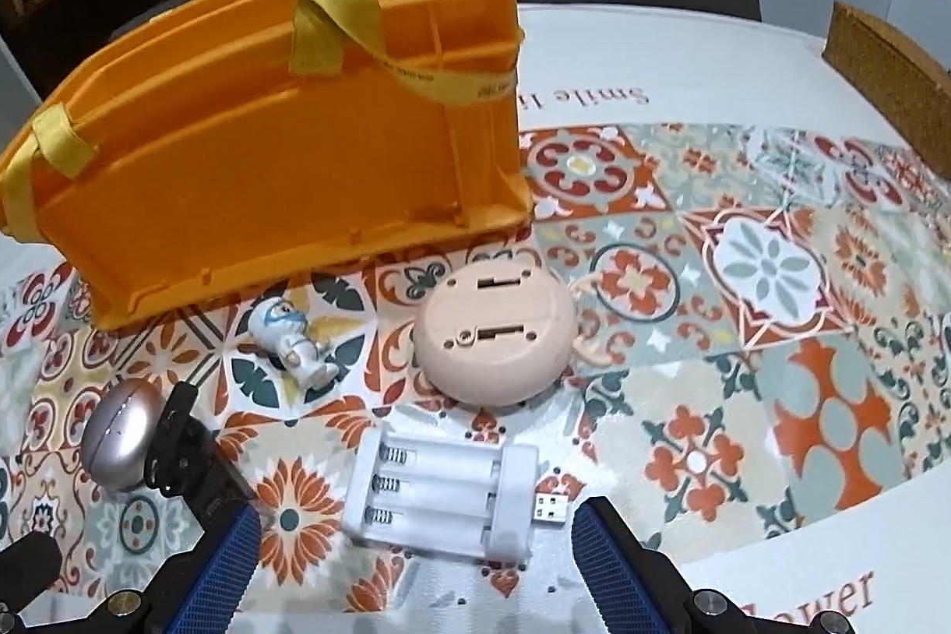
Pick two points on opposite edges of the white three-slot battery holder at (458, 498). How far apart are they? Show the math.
Physical size: about 4.7 cm
Opposite edges: (449, 553), (464, 441)
Apparent size = sqrt((464 - 449)^2 + (553 - 441)^2) = 113 px
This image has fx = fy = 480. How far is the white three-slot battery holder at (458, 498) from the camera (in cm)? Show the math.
Depth = focal length * physical size / apparent size = 480 * 4.7 / 113 = 20.0 cm
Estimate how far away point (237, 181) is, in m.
0.209
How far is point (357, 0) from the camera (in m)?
0.130
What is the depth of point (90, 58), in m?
0.247
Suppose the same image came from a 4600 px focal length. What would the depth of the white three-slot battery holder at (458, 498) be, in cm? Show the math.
Depth = focal length * physical size / apparent size = 4600 * 4.7 / 113 = 191.3 cm
